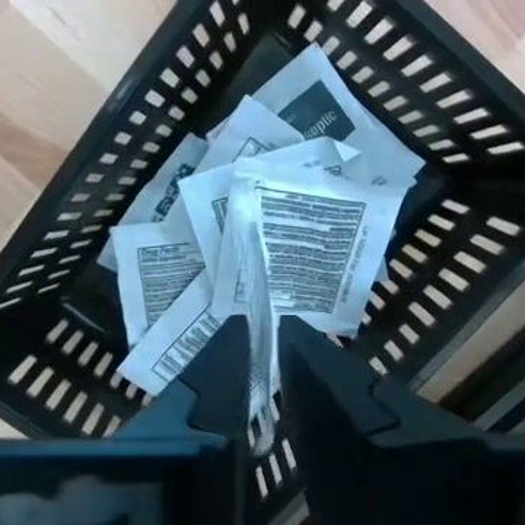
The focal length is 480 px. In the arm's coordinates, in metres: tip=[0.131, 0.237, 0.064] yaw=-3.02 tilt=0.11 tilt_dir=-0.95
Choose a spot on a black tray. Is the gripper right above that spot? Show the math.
Black tray: at (500, 218)
Going straight down, the gripper lands at: (270, 292)
Error right in the picture ≈ 0.068 m
Error up in the picture ≈ 0.022 m
Picture right, in the arm's axes = (cos(yaw), sin(yaw)) = (cos(-3.02), sin(-3.02)) = (-0.993, -0.121)
Picture up, in the arm's axes = (-sin(yaw), cos(yaw)) = (0.121, -0.993)
Move = error right * picture right + error up * picture up = 0.068 * (-0.993, -0.121) + 0.022 * (0.121, -0.993) = (-0.065, -0.030) m
Goal = tip + move = (0.131, 0.237) + (-0.065, -0.030) = (0.066, 0.207) m
Distance to move = sqrt((-0.065)^2 + (-0.030)^2) = 0.072 m
Lined up (within 0.02 m)? 0.072 >= 0.02, so no
